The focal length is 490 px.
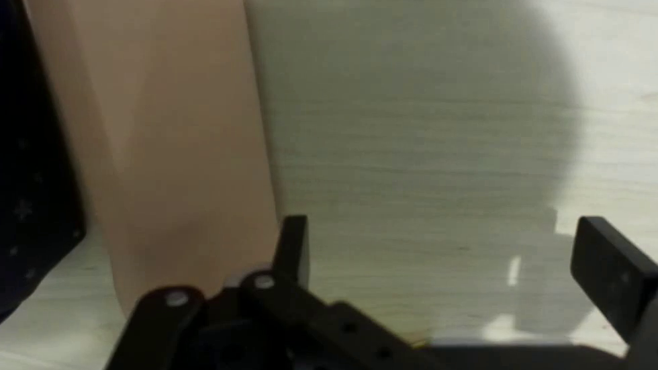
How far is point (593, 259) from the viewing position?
0.476 feet

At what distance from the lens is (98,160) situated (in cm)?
14.7

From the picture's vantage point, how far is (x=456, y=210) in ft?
0.61

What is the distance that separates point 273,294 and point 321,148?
0.09m

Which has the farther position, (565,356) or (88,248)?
(88,248)

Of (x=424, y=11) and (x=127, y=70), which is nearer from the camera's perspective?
(x=127, y=70)

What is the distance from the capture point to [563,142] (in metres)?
0.17

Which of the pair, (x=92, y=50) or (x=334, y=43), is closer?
(x=92, y=50)

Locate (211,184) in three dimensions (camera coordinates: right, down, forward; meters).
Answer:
(-0.039, 0.000, 0.166)

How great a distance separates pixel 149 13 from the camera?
140 millimetres

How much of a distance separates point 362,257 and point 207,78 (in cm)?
9.4

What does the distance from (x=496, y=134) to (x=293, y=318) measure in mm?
109

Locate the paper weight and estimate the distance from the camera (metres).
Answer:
[188, 111], 0.155 metres

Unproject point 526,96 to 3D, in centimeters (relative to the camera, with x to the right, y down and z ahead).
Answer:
(6.7, -3.0, 16.5)

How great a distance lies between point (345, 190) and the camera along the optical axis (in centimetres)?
19.2

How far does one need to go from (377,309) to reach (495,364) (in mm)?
126

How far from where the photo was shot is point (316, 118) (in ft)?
0.60

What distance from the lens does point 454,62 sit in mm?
165
